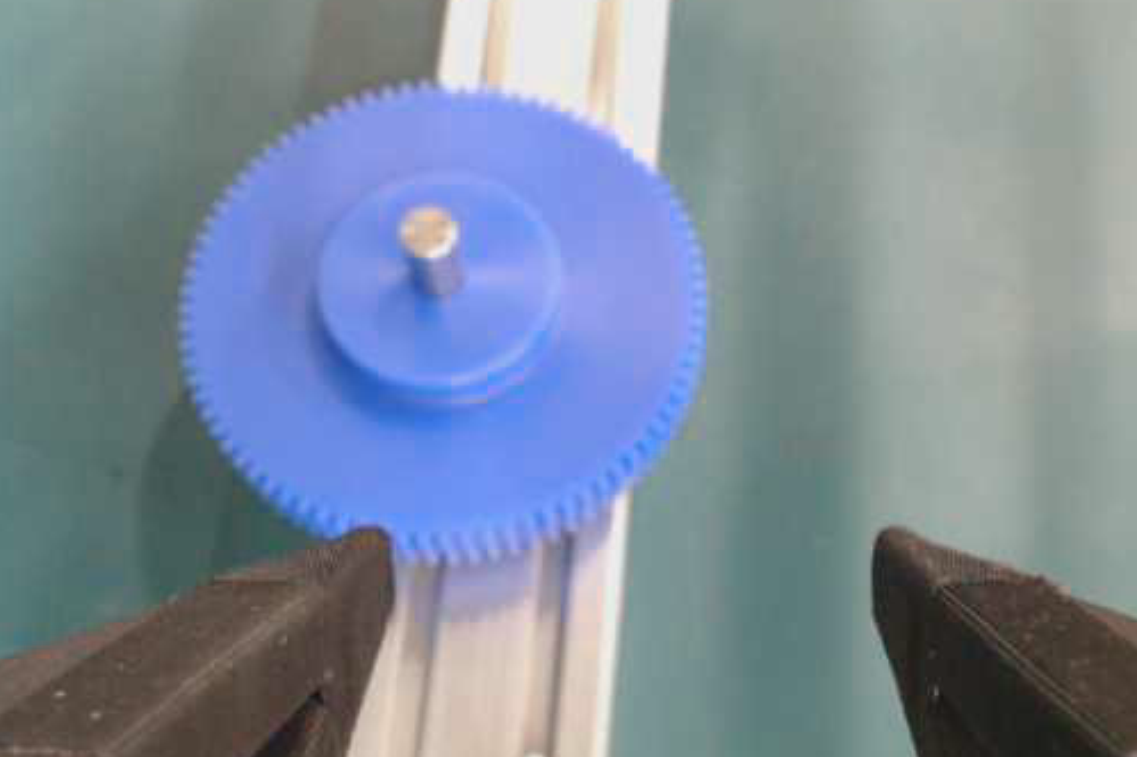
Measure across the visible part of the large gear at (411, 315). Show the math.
True size ≈ 12.7 cm
Edge pixels: (190, 260), (694, 386)
Size in the image = √((694 − 190)² + (386 − 260)²) = 520 px
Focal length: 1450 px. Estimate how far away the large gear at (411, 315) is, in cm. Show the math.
Depth = focal length × true size / size in the image = 1450 × 12.7 / 520 = 35.4 cm
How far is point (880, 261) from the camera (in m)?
0.430
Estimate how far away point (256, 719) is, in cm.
12.2
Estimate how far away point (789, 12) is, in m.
0.466
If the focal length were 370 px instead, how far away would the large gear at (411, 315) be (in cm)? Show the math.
Depth = focal length × true size / size in the image = 370 × 12.7 / 520 = 9.0 cm
